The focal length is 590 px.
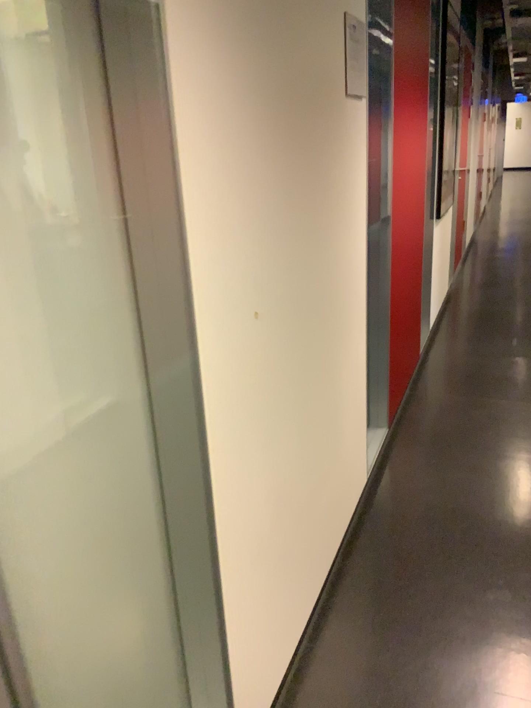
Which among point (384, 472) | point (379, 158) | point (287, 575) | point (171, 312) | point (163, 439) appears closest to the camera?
point (171, 312)

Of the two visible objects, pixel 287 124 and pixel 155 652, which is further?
pixel 287 124

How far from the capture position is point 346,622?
179 cm

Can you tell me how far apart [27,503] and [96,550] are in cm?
20

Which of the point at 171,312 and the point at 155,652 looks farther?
the point at 155,652

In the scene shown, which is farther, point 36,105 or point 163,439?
point 163,439

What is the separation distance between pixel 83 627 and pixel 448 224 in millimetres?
4568

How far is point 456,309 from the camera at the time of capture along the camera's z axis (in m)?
4.88

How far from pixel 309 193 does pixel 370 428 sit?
1.22m

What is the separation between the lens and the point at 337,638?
1.73 metres

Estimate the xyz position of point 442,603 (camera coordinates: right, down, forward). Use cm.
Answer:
(55, 80, 184)

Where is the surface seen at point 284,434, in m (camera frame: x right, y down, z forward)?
(0.05, 0.21, 1.44)

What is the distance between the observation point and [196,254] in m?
0.95

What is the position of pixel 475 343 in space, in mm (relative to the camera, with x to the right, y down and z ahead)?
(1472, -23, 4121)

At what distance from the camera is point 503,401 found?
3201 mm

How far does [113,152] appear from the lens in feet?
2.98

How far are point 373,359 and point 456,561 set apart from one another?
31.6 inches

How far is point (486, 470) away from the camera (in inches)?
100

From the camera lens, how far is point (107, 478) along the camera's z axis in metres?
0.95

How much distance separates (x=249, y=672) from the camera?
1336mm

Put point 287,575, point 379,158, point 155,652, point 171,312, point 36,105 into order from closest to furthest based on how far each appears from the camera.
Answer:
point 36,105, point 171,312, point 155,652, point 287,575, point 379,158

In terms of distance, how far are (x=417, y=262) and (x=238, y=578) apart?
2.23m

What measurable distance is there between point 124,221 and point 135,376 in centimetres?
26
